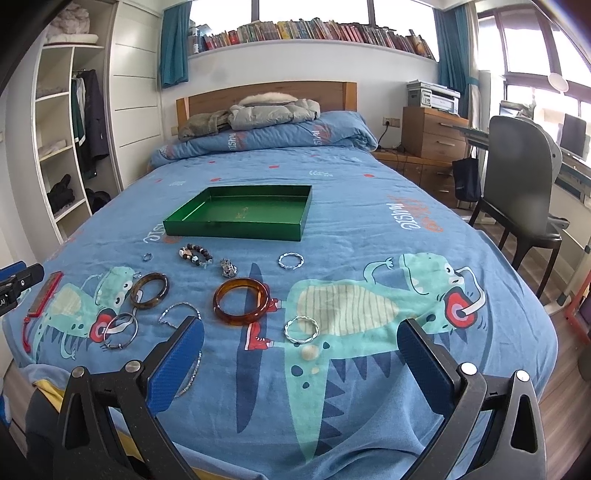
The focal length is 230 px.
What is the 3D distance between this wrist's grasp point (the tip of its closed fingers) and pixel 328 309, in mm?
157

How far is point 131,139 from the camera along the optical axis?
4.086 ft

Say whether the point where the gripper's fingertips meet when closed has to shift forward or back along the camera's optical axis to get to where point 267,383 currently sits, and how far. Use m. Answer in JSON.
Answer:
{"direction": "forward", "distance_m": 0.074}

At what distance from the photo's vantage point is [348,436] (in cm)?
15.6

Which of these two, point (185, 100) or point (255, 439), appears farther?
point (185, 100)

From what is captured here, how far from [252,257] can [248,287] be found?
0.217 feet

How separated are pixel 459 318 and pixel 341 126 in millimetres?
1408

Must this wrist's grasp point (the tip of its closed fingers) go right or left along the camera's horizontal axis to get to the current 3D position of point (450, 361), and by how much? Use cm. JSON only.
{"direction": "right", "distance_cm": 5.5}

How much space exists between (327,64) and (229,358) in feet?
6.87

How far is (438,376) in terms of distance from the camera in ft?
0.20

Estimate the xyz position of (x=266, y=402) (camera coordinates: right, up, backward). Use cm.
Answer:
(-3.4, -14.8, -18.8)

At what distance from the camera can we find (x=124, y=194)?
0.81 m

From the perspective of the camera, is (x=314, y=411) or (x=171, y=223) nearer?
(x=314, y=411)

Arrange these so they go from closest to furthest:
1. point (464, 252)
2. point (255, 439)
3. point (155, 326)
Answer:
point (255, 439) < point (155, 326) < point (464, 252)

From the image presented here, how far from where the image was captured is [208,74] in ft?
4.64

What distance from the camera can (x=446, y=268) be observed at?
321 millimetres

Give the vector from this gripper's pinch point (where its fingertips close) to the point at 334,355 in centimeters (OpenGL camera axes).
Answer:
(3.5, -7.5, -9.8)

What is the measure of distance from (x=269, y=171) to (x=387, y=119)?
59.97 inches

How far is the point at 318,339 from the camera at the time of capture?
0.799 ft

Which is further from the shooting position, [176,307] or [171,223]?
[171,223]

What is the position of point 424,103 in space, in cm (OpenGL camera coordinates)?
(99.3, 119.6, -134.0)

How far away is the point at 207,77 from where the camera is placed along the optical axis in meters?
1.43

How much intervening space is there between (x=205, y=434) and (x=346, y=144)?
1.56 m

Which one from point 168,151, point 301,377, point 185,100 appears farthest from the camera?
point 185,100

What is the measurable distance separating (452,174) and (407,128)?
1.841ft

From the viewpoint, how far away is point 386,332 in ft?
0.81

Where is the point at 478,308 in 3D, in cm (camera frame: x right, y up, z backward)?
(25.3, -8.1, -24.6)
